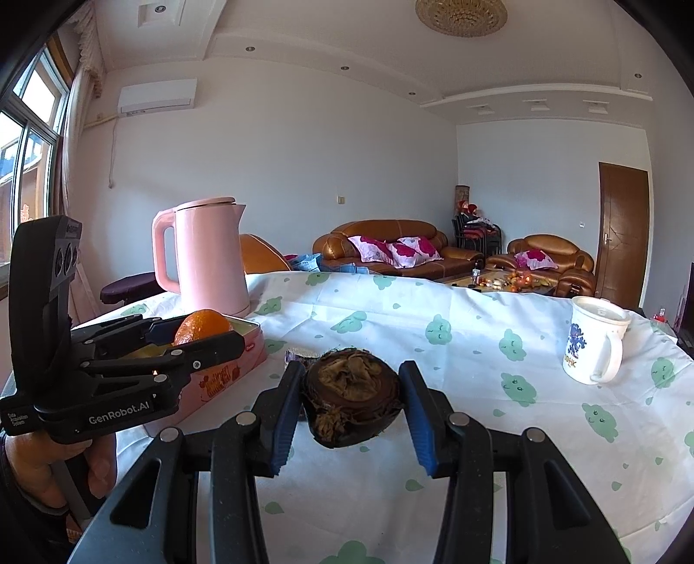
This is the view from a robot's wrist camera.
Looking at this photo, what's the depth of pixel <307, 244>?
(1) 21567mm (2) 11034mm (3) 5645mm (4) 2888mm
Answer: (4) 2888mm
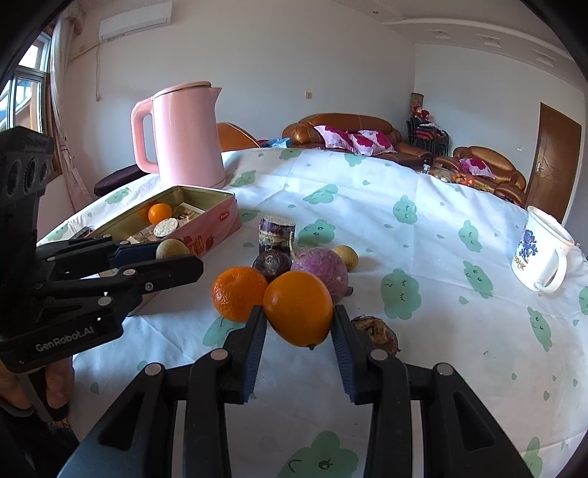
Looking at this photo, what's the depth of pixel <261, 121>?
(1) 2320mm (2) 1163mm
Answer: (1) 2320mm
